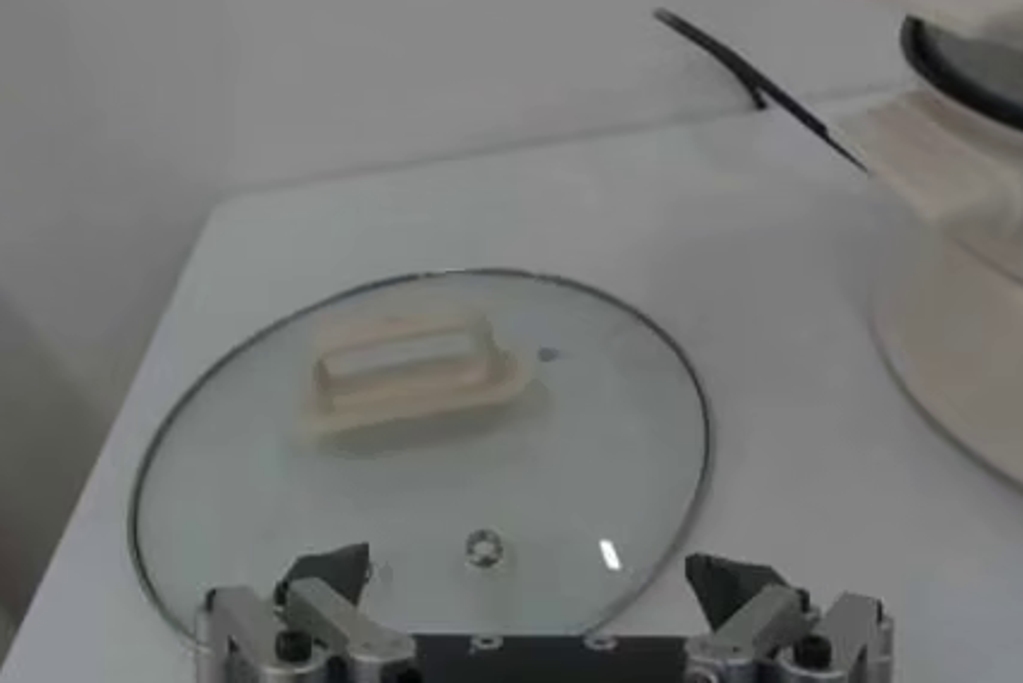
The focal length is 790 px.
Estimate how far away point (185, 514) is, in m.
0.366
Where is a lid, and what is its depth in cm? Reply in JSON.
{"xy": [413, 437], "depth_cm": 38.2}
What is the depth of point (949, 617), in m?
0.280
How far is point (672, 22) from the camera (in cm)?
57.5
